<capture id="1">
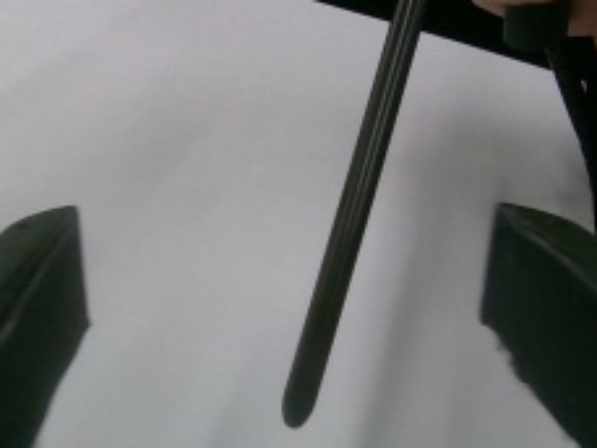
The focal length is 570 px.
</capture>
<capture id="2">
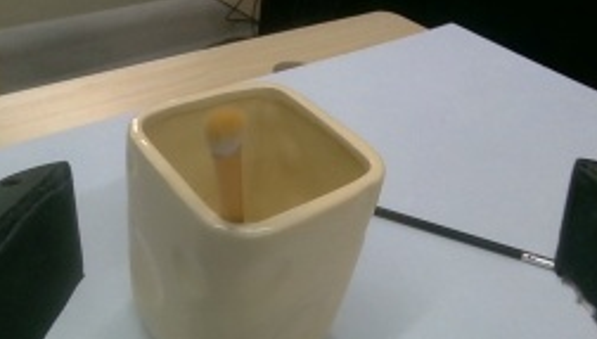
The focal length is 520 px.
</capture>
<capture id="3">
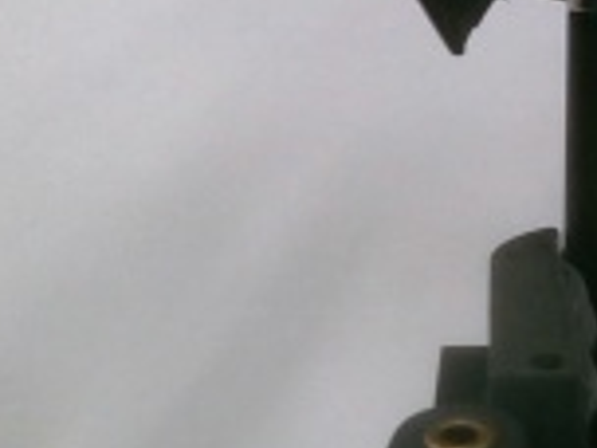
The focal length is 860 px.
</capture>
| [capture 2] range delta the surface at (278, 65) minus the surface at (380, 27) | -12.5cm |
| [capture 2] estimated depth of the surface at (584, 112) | 51.5cm |
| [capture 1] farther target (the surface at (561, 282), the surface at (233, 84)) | The surface at (233, 84) |
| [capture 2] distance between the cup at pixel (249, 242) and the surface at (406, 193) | 22.7cm |
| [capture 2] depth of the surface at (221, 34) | 195.6cm |
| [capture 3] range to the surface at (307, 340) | 27.4cm |
